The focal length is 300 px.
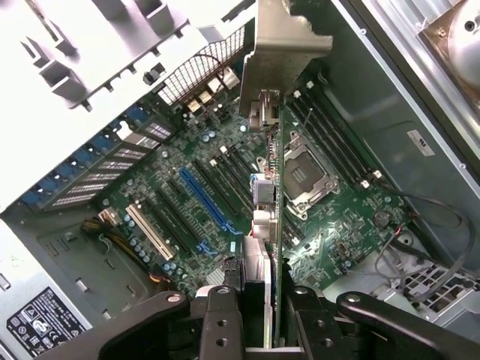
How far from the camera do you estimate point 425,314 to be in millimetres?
331

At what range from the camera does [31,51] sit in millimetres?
370

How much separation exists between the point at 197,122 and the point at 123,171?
11.1cm

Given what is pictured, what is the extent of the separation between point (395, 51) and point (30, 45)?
41.8 centimetres

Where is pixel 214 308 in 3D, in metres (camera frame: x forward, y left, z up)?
(0.095, 0.008, -0.040)

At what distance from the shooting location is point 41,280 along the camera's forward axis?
0.244m

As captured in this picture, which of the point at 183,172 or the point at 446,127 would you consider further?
the point at 183,172

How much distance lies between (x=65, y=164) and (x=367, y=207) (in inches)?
13.91

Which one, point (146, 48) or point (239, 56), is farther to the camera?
point (146, 48)

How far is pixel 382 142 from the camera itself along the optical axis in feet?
1.124

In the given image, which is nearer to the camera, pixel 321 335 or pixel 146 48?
pixel 321 335

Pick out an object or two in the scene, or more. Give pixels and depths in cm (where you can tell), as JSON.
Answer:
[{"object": "gpu", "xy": [275, 224]}, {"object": "board", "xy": [187, 224], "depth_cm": 38.4}, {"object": "socket", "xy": [307, 176], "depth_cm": 38.5}, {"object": "bracket", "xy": [281, 53]}]

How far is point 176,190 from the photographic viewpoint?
378 millimetres

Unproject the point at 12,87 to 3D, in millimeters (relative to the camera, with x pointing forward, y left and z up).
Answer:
(399, 310, 131)

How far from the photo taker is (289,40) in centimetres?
8.8

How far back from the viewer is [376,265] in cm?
37.5

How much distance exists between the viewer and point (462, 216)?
0.292 m

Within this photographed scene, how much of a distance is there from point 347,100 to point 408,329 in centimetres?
31.6
